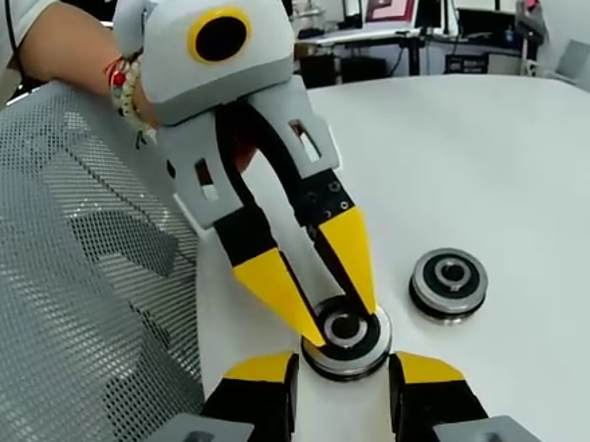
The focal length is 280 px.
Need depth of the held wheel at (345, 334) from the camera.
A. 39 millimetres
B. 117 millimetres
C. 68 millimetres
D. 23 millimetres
B
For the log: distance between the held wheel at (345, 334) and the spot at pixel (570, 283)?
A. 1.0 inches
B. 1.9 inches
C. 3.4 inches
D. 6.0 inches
D
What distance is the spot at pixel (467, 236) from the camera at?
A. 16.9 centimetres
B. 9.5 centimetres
A
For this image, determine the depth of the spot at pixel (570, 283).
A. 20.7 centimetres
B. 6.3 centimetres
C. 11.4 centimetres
C
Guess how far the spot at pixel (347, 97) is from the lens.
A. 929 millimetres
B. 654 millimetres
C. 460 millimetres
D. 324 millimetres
C
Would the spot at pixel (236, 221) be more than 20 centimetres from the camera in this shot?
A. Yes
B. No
B
